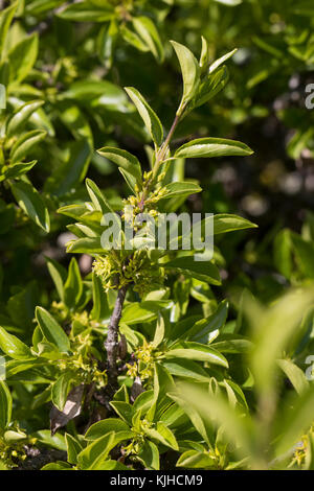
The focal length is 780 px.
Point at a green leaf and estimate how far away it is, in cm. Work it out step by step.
Position in the image: (212, 148)
Edge pixels: (176, 150), (248, 147)
Span in pixels = sqrt((248 - 176)^2 + (150 - 147)^2) = 72 px
Actual span ≈ 3.5 cm
Depth = focal length * actual span / span in pixels = 780 * 3.5 / 72 = 37.9 cm
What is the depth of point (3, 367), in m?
0.40
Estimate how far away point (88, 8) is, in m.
0.51
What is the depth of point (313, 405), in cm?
29.0
